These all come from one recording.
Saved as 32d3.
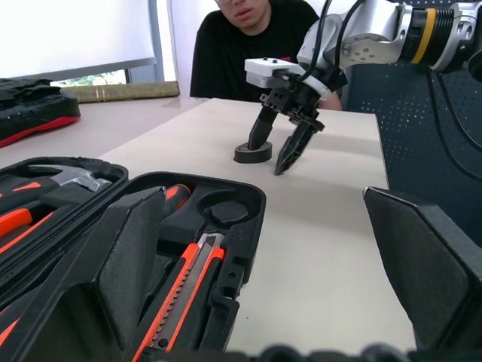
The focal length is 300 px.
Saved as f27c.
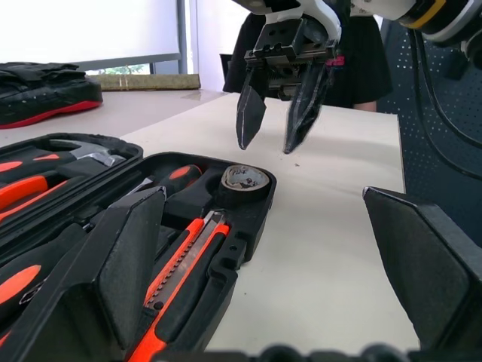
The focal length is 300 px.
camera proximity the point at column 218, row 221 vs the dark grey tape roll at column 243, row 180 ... The point at column 218, row 221
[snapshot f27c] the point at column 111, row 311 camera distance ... 6.3cm
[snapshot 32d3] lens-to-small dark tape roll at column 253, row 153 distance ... 39.3cm
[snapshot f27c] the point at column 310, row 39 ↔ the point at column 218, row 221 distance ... 15.6cm
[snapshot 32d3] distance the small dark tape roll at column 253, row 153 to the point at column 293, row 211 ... 12.7cm
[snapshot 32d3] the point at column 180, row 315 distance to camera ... 17.2cm
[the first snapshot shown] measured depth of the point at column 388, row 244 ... 8.7cm
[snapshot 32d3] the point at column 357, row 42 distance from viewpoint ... 30.3cm
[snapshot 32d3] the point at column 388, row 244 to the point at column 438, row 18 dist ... 31.1cm
